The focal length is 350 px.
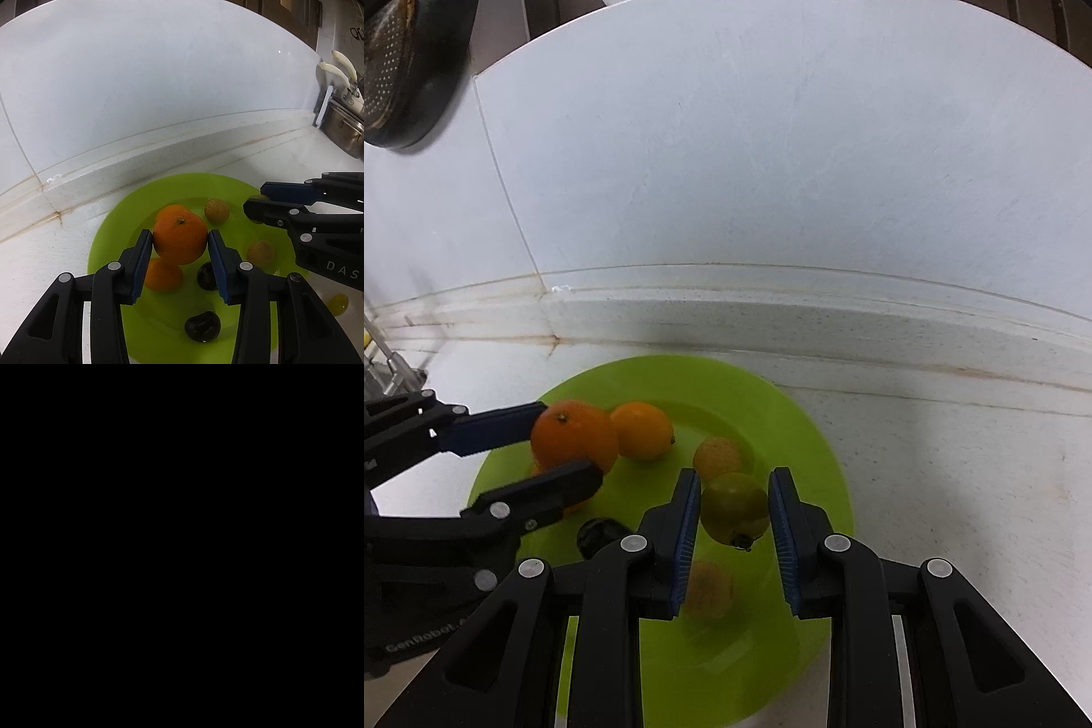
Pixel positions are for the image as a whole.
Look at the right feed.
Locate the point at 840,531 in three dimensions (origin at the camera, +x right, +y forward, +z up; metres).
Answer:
(0.051, 0.135, -0.074)

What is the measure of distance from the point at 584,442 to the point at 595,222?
0.511 feet

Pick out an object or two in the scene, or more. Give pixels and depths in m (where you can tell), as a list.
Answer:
- lime green plate [802,442]: 0.172 m
- small green-yellow fruit [734,504]: 0.111 m
- sink fixture [375,357]
- dark strainer pan [394,72]
- large orange [572,437]: 0.133 m

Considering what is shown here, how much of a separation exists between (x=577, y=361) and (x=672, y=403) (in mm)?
109

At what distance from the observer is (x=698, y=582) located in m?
0.119

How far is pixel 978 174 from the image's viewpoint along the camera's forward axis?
132 mm

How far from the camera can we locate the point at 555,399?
0.211 meters

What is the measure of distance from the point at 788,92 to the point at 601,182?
12.6cm

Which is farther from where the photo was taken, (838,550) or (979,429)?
(979,429)

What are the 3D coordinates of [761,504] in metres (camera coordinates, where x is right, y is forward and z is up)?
(0.012, 0.113, -0.049)

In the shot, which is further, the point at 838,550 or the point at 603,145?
the point at 603,145

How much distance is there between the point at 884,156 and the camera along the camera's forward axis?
145 mm

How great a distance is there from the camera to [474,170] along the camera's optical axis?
0.608ft

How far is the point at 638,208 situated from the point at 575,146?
63 millimetres

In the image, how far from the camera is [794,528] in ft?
0.264

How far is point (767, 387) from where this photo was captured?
197mm

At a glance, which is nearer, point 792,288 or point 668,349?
point 792,288

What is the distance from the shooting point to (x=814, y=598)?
0.061 m
